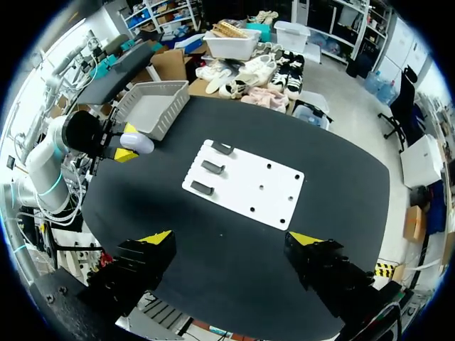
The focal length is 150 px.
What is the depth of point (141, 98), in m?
0.576
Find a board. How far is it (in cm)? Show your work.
Position in the image: (245, 187)
Edges: (233, 210), (255, 155)
Size in the image = √((255 − 233)² + (210 − 155)²) = 59 px
Actual size ≈ 15.9 cm
Distance from the camera = focal length × actual size / size in the image = 150 × 15.9 / 59 = 40.4 cm
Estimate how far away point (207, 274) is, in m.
0.330
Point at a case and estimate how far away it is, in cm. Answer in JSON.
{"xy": [136, 141], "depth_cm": 17.6}
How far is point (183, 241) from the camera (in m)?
0.362
